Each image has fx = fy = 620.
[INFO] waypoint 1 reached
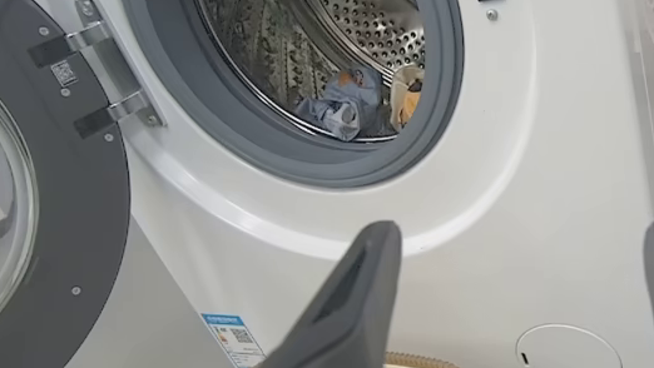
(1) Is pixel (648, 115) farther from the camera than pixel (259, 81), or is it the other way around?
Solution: Pixel (259, 81), I'd say.
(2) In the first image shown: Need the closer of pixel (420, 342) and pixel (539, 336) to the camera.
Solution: Pixel (539, 336) is closer to the camera.
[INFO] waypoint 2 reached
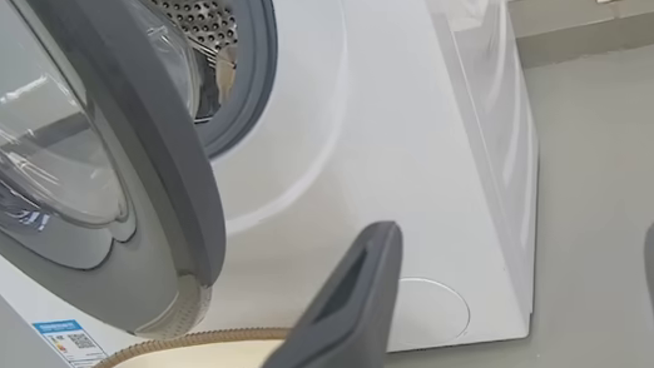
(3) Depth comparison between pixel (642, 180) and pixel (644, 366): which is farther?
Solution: That's pixel (642, 180).
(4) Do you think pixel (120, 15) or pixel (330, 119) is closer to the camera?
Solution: Pixel (120, 15) is closer to the camera.
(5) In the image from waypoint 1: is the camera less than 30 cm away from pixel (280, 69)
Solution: No
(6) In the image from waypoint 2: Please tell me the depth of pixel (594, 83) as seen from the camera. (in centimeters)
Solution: Close to 100 cm.
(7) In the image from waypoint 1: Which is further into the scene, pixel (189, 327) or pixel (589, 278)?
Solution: Farther: pixel (189, 327)
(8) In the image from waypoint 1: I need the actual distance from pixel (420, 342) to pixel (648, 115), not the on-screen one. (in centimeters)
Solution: Close to 34 cm.
